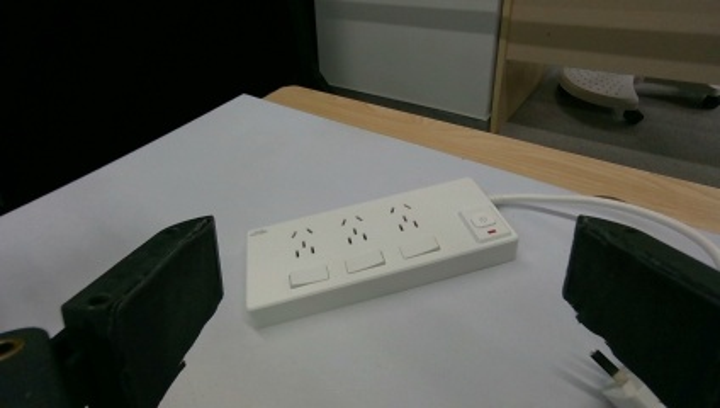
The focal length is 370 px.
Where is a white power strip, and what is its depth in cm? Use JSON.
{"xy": [345, 255], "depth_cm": 29.1}
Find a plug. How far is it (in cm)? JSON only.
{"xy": [625, 391], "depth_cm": 19.3}
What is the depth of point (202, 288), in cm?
8.1
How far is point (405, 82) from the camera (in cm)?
160.3
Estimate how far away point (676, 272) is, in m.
0.07
